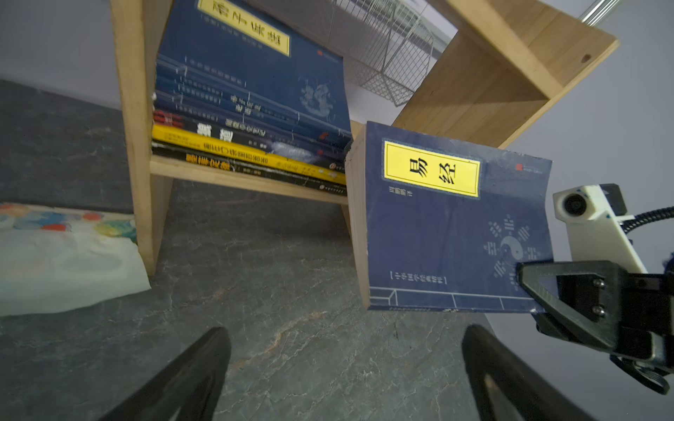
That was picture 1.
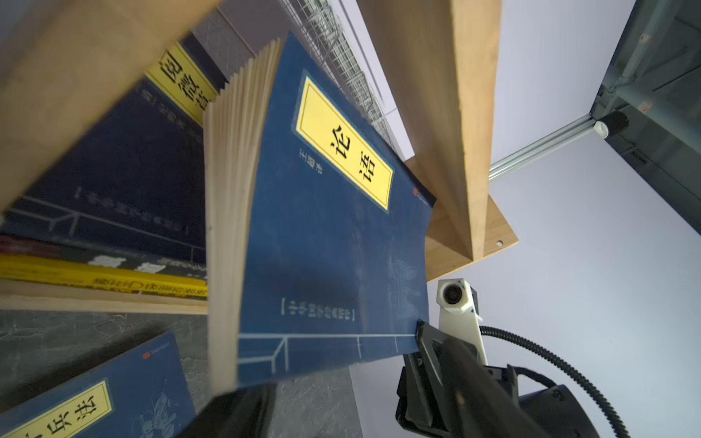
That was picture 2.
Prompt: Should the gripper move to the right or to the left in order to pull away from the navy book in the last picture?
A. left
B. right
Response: B

